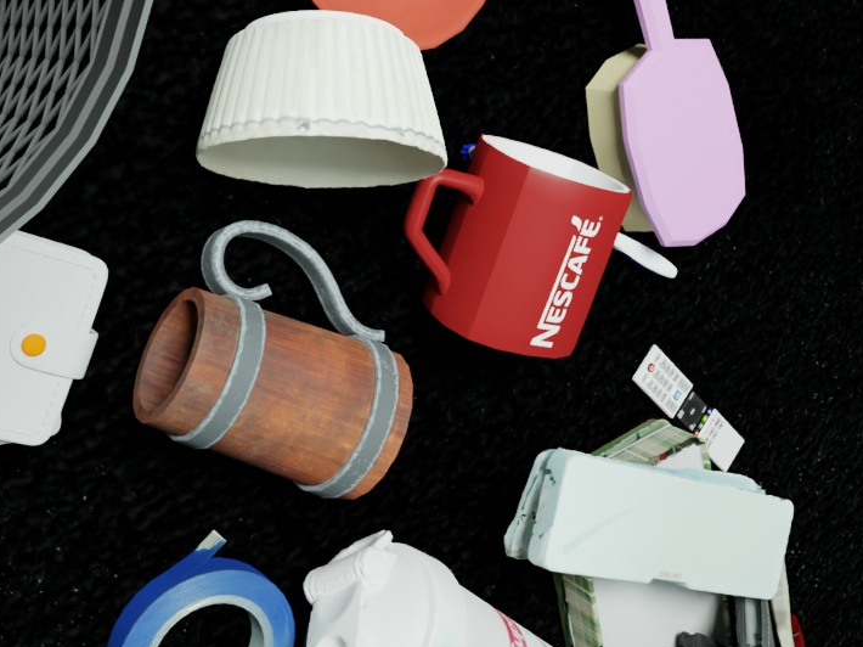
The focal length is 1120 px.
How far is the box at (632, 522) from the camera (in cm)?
67.0
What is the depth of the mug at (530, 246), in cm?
59.8
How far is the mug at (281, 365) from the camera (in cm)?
54.8
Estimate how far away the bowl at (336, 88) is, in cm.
52.3
